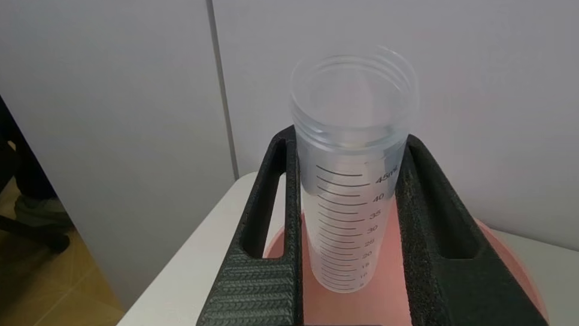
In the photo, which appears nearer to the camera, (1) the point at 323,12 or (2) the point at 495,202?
(1) the point at 323,12

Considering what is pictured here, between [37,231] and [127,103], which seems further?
[37,231]

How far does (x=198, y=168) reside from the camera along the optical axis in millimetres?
456

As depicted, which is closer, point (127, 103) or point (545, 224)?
point (545, 224)

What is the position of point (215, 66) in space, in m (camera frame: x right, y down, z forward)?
(-0.065, -0.087, 0.348)

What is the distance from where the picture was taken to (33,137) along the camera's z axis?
59.2 cm

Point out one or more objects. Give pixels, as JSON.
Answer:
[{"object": "clear graduated test tube", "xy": [352, 210]}]

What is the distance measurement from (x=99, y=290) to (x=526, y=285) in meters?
1.17

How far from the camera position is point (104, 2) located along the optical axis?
35.6 centimetres

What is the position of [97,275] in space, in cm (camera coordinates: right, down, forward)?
(-56.0, 32.9, 116.7)

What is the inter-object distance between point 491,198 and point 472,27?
0.15 metres

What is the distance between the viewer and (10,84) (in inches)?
20.46

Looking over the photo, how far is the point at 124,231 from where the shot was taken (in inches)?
26.20

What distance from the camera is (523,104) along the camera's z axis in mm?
257

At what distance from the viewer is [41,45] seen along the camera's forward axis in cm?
43.7

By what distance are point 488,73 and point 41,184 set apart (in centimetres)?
136.4

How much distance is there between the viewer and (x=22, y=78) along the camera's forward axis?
49.8 cm

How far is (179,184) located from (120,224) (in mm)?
219
